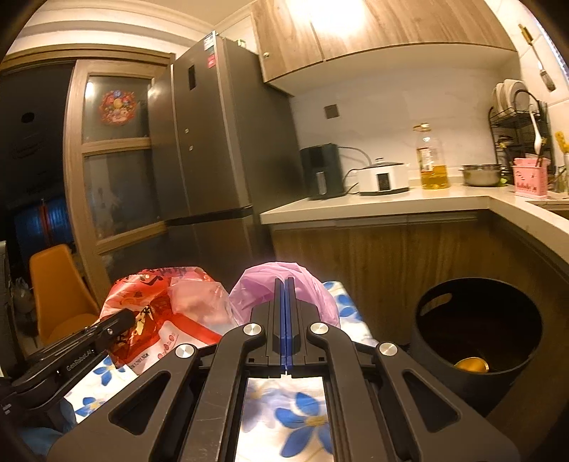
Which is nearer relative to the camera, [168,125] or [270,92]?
[168,125]

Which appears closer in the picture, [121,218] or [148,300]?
[148,300]

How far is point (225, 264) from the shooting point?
3.480ft

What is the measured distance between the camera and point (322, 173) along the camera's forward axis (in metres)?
1.11

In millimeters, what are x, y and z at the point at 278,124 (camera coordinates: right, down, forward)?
(-27, -636, 1191)

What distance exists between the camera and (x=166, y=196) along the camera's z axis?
1.19 meters

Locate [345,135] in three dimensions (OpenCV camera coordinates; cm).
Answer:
(39.0, -60.8, 124.7)

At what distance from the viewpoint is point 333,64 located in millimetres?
892

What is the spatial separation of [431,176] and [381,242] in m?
0.48

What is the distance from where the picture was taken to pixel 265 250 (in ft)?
3.40

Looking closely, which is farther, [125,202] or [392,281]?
[125,202]

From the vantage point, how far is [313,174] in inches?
45.04

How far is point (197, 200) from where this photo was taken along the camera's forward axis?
1.04 m

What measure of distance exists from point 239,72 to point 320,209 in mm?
807

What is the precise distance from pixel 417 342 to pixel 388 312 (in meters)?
0.74

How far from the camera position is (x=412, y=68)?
2.813ft

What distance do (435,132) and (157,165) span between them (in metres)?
1.70

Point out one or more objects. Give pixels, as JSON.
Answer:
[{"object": "orange chair", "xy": [57, 284]}, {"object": "black bin", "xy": [477, 334]}]
